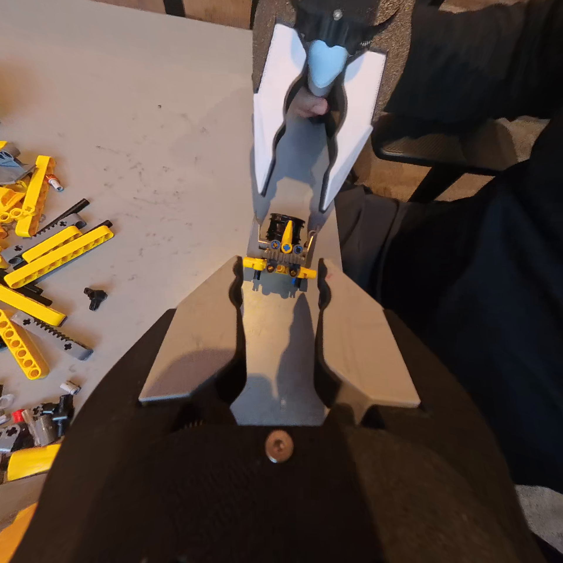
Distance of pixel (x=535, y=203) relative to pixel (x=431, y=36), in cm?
19.5 centimeters
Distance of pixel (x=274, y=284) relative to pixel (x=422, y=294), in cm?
16.5 centimeters
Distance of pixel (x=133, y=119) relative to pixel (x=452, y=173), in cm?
46.1 centimeters
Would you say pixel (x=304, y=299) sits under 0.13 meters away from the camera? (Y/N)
N
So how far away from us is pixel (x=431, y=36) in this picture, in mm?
236 millimeters
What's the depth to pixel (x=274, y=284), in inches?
8.1 inches
